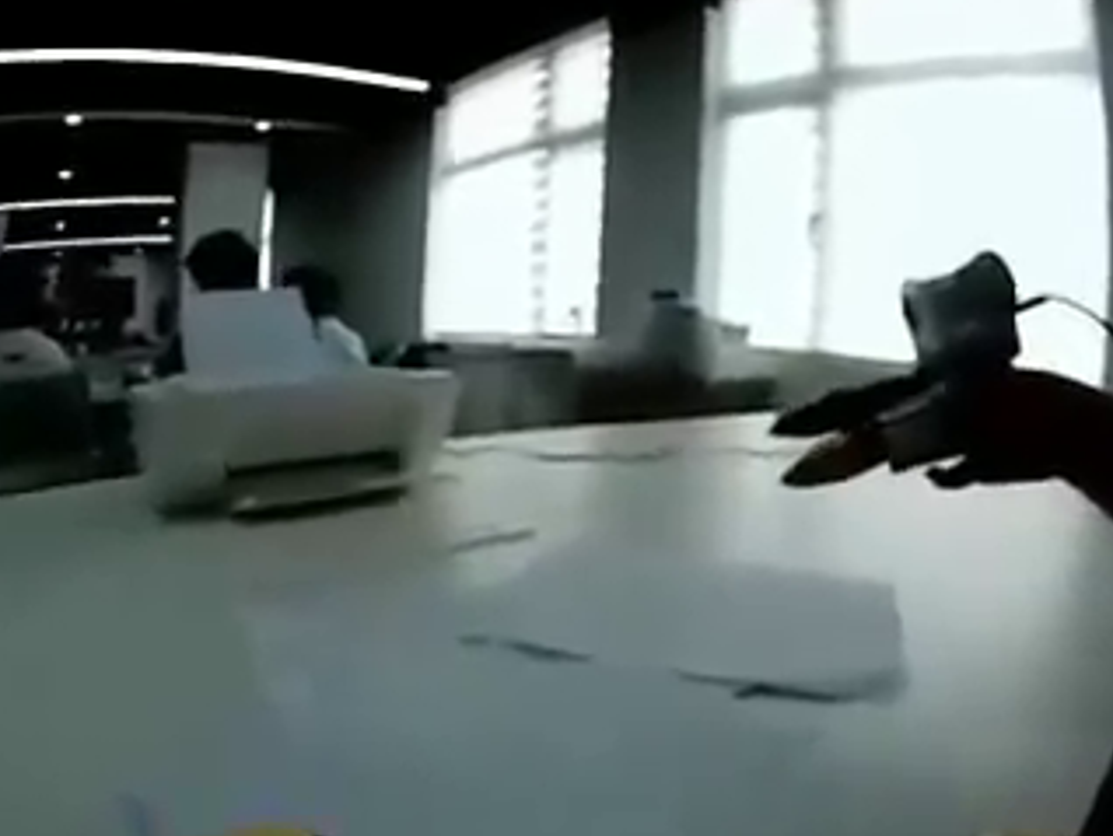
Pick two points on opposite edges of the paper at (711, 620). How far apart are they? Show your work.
Real size ≈ 31.4 cm
Edges: (490, 589), (902, 648)
Apparent size = √((902 − 490)² + (648 − 589)²) = 416 px
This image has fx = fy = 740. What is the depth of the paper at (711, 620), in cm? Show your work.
Distance from the camera = focal length × real size / apparent size = 740 × 31.4 / 416 = 55.9 cm
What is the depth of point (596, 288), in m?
3.412
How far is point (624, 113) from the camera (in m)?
3.139
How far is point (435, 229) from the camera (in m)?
4.455
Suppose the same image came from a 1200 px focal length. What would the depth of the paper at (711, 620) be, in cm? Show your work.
Distance from the camera = focal length × real size / apparent size = 1200 × 31.4 / 416 = 90.6 cm
